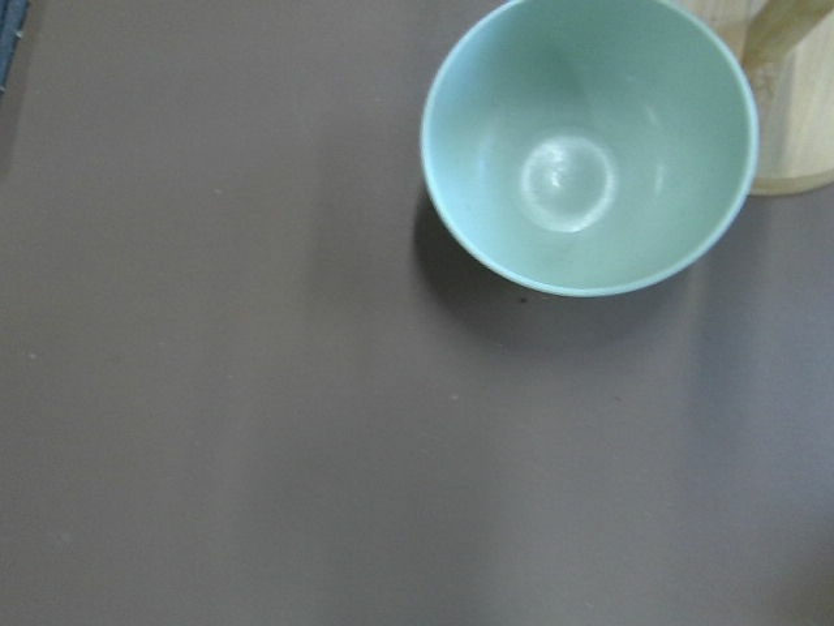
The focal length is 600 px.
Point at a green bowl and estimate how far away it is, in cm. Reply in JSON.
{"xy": [589, 140], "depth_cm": 29.7}
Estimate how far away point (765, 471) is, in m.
0.279
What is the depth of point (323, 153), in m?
0.318
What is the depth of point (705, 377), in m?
0.286
